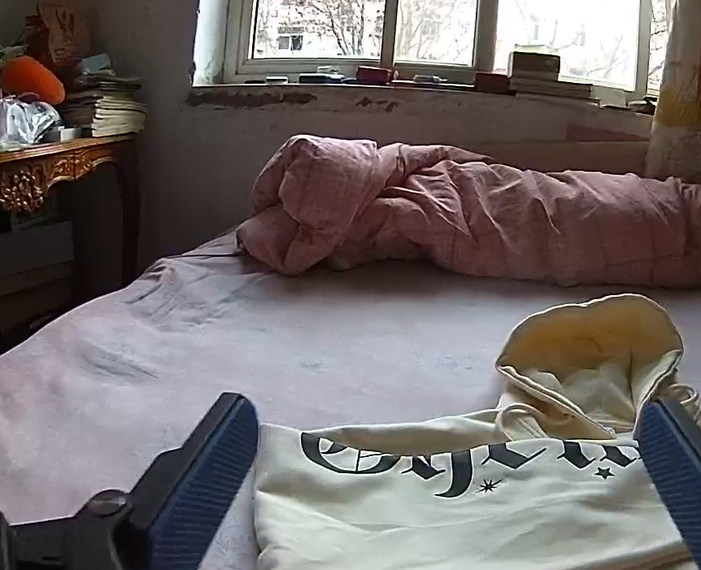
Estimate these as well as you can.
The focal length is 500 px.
Input: The crumpled pink duvet at (611, 221) from the point at (455, 11), distance in cm? Round it. Just the number.
Output: 78
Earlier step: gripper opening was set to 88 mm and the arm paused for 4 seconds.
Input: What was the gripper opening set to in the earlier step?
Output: 88 mm
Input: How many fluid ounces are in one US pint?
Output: 16 fluid ounces
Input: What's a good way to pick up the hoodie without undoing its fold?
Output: Support it from underneath, keeping it level.
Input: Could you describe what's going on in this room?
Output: A gripper is positioned over a bed where a cream hooded top with dark lettering lies folded. A rumpled pink cover is bunched up at the far side, beneath a window with small items along its sill. On the left, an ornate wooden table holds a stack of books or papers and other clutter.
Input: Is the pink bed sheet at (82, 367) less than 30 centimetres away from where the picture was taken? Answer yes or no.
Output: No
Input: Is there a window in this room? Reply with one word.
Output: Yes
